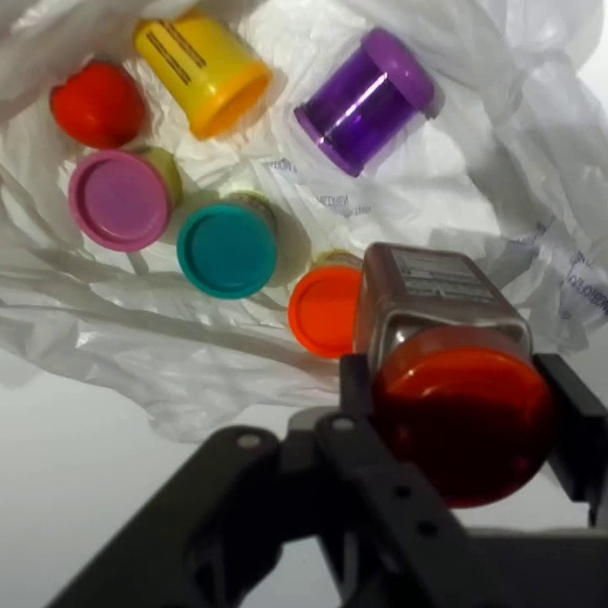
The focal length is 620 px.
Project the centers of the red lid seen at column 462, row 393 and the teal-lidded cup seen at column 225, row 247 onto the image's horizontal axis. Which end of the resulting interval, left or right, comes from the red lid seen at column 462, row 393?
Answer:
right
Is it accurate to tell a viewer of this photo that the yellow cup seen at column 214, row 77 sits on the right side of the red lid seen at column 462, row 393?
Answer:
no
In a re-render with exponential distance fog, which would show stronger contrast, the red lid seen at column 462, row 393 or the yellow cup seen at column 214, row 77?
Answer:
the red lid
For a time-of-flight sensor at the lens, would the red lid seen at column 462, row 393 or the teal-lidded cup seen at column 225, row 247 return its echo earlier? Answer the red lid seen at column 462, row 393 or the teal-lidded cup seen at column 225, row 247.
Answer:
the red lid
